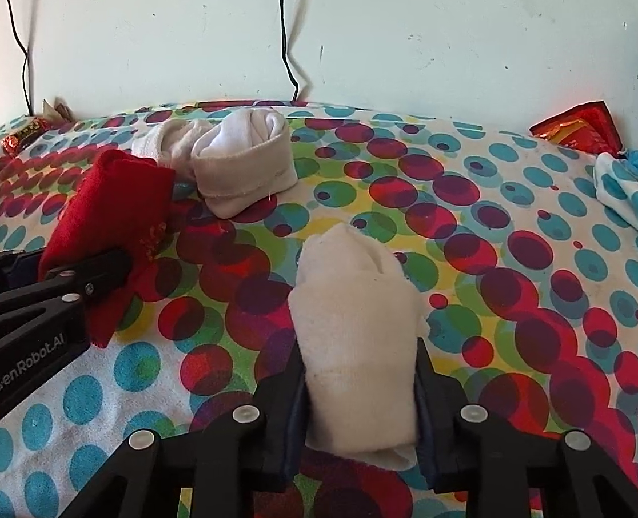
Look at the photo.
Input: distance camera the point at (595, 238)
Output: It's about 16.8 cm away.
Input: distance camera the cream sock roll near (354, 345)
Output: It's about 8.6 cm away.
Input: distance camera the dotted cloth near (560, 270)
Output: It's about 15.5 cm away.
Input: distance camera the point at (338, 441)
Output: It's about 7.5 cm away.
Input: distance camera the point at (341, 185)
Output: It's about 20.5 cm away.
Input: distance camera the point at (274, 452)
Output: It's about 6.8 cm away.
